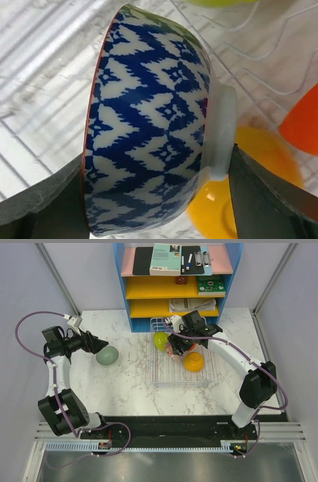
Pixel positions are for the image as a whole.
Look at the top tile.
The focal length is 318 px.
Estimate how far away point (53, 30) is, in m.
0.304
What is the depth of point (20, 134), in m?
0.322
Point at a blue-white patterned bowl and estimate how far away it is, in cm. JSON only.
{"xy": [149, 128], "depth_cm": 11.3}
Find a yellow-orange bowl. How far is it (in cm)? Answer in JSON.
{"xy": [216, 212], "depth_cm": 24.9}
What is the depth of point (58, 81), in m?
0.311
